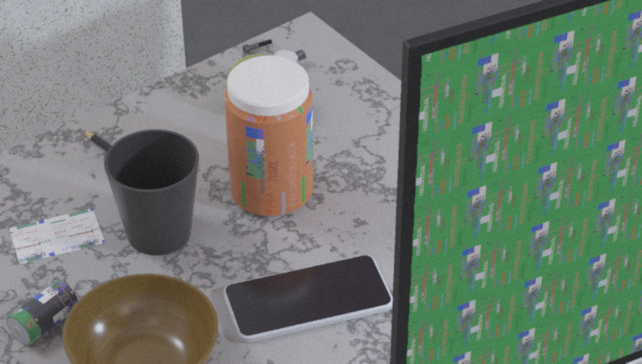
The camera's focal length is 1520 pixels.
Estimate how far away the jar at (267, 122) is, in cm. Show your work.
Physical span ≈ 16.1 cm
Edge pixels: (267, 56), (269, 215)
Span in pixels = sqrt((269 - 267)^2 + (215 - 56)^2) = 159 px
Depth = focal length * physical span / span in pixels = 1520 * 16.1 / 159 = 153.9 cm
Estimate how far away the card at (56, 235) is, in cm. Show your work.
Physical span ≈ 8.6 cm
Edge pixels: (14, 246), (98, 225)
Span in pixels = sqrt((98 - 14)^2 + (246 - 225)^2) = 87 px
Depth = focal length * physical span / span in pixels = 1520 * 8.6 / 87 = 150.3 cm
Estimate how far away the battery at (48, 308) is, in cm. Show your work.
Physical span ≈ 6.8 cm
Edge pixels: (13, 335), (72, 290)
Span in pixels = sqrt((72 - 13)^2 + (335 - 290)^2) = 74 px
Depth = focal length * physical span / span in pixels = 1520 * 6.8 / 74 = 139.7 cm
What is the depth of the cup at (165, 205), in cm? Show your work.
Physical span ≈ 12.1 cm
Edge pixels: (141, 130), (180, 248)
Span in pixels = sqrt((180 - 141)^2 + (248 - 130)^2) = 124 px
Depth = focal length * physical span / span in pixels = 1520 * 12.1 / 124 = 148.3 cm
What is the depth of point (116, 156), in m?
1.484
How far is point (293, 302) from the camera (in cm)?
144.5
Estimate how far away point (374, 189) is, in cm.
157.5
